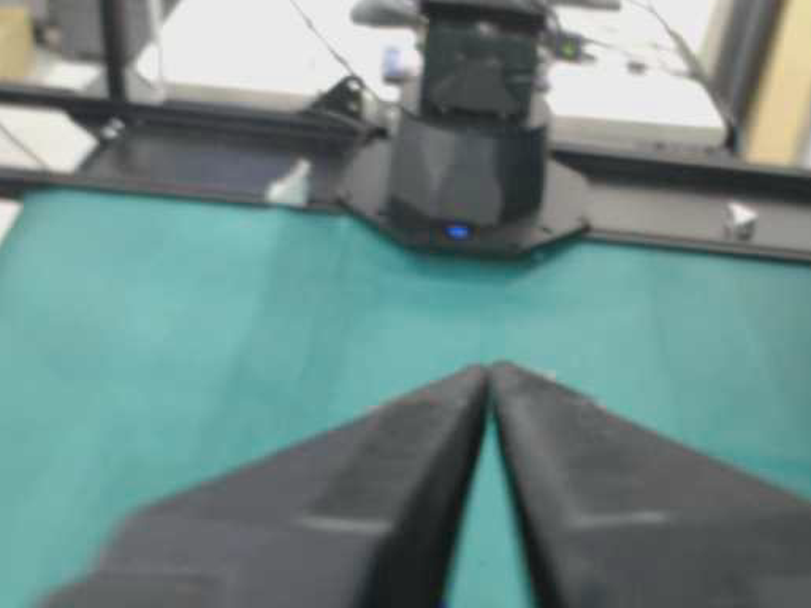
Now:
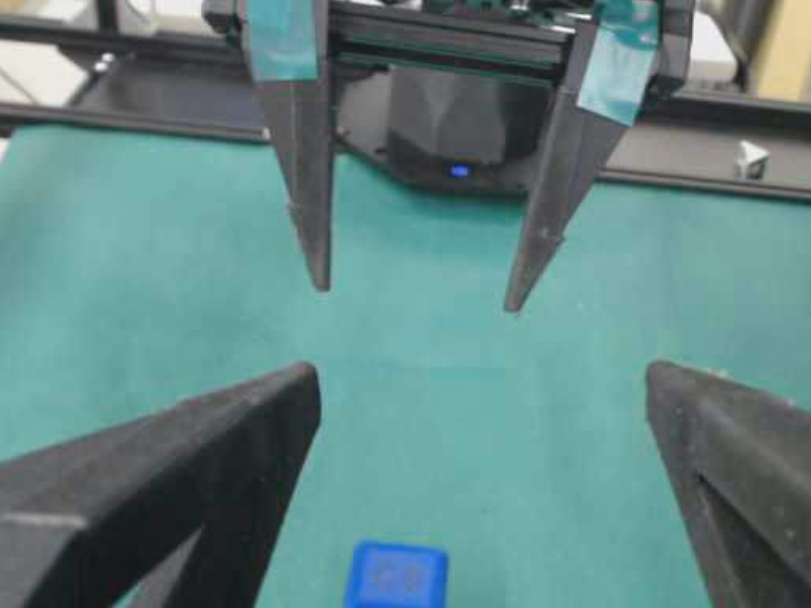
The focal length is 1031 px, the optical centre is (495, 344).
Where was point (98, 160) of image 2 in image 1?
[107, 223]
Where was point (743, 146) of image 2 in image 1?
[732, 208]
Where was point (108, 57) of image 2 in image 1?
[118, 124]
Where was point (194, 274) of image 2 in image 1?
[199, 333]
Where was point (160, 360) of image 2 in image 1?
[166, 416]
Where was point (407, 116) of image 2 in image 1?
[407, 179]
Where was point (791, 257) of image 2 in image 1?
[780, 315]
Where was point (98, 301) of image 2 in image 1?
[107, 359]
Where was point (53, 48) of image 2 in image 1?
[63, 115]
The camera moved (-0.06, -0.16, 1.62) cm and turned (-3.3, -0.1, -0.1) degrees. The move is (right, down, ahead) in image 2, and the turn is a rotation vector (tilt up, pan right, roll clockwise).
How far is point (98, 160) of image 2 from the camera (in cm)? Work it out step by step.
In image 1: (107, 223)
Lens distortion: small
With the camera's turn undone = (107, 223) rotated by (3.3, 0.1, 0.1) degrees = (106, 162)
Parallax in x = 106 - 98 = 8 px, too small to triangulate
Depth by eye ~ 67.7 cm
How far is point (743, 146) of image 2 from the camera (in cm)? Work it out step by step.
In image 1: (732, 208)
Lens distortion: small
With the camera's turn undone = (732, 208) rotated by (3.3, 0.1, 0.1) degrees = (736, 147)
Parallax in x = 736 - 743 = -7 px, too small to triangulate
Depth by eye ~ 75.2 cm
